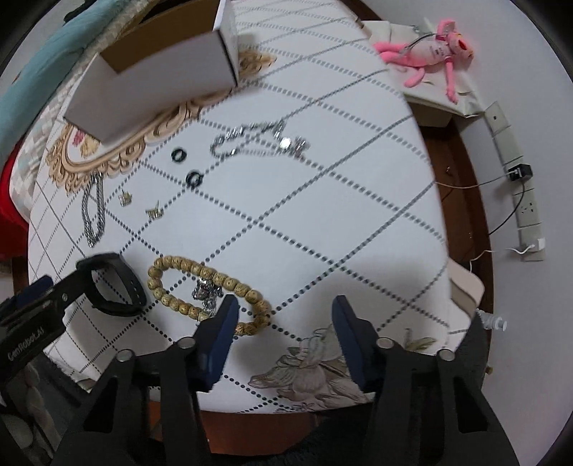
From where the picture was taken, the beads at pixel column 205, row 272 are about 142 millimeters away.
When point column 391, row 362 and point column 275, row 377 are compared by distance to the camera, the closer is point column 391, row 362.
As far as I can tell, point column 418, row 146 is 140 millimeters from the camera.
Point column 205, row 239 sits 145 millimeters from the camera.
Point column 430, row 318 is at a depth of 126 millimeters.
